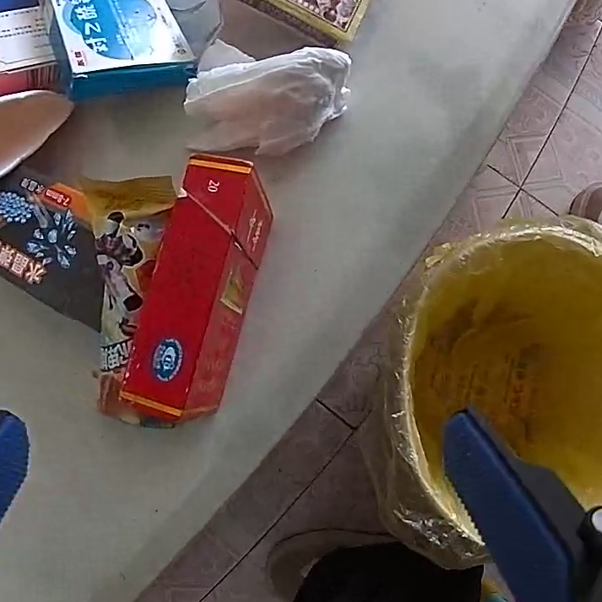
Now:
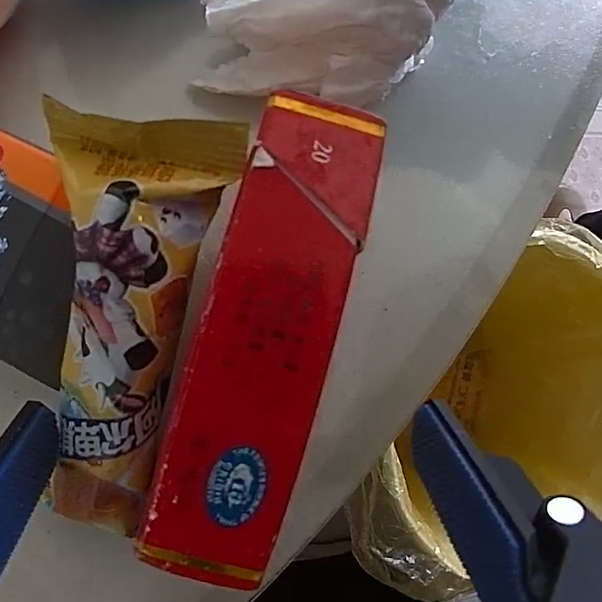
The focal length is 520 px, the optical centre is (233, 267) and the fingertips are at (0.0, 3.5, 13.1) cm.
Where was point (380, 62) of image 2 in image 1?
[296, 119]
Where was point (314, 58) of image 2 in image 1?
[254, 123]
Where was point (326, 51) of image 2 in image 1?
[260, 117]
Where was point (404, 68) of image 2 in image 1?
[319, 120]
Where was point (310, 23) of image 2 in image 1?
[244, 102]
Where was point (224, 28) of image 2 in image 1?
[197, 111]
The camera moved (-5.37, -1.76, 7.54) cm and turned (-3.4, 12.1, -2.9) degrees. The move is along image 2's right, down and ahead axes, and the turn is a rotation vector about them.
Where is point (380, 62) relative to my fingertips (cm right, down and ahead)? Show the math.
Same point in image 1: (296, 119)
Lens distortion: large, but it has little effect on this depth
Without the rotation = (296, 119) rotated by (3.4, -12.1, 2.9) degrees = (194, 86)
Shift in x = 194 - 380 = -186 px
Pixels from centre = 194 - 233 = -39 px
Depth = (focal length * move right - pixels from centre * move ahead) / shift = (520 * (-5.37) - (-39) * 7.54) / (-186) = (-2792.4 - (-294.06)) / (-186) = -2498.34 / (-186) = 13.4 cm
Right of the camera ≈ 4.1 cm
Down from the camera ≈ -5.8 cm
From the fingertips = (right, down, depth) - fingertips = (4.1, -5.8, 13.4) - (0.0, 3.5, 13.1) = (4.1, -9.3, 0.3) cm
Would closing now pinch that exact spot? no
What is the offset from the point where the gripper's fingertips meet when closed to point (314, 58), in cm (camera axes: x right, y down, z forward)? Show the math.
Same point in image 1: (254, 123)
Lens distortion: large, but it has little effect on this depth
Without the rotation = (254, 123) rotated by (3.4, -12.1, 2.9) degrees = (151, 86)
Shift in x = 151 - 314 = -163 px
Pixels from centre = 151 - 233 = -82 px
Depth = (focal length * move right - pixels from centre * move ahead) / shift = (520 * (-5.37) - (-82) * 7.54) / (-163) = (-2792.4 - (-618.28)) / (-163) = -2174.12 / (-163) = 13.3 cm
Right of the camera ≈ 2.2 cm
Down from the camera ≈ -5.7 cm
From the fingertips = (right, down, depth) - fingertips = (2.2, -5.7, 13.3) - (0.0, 3.5, 13.1) = (2.2, -9.2, 0.2) cm
Would closing now pinch that exact spot? no
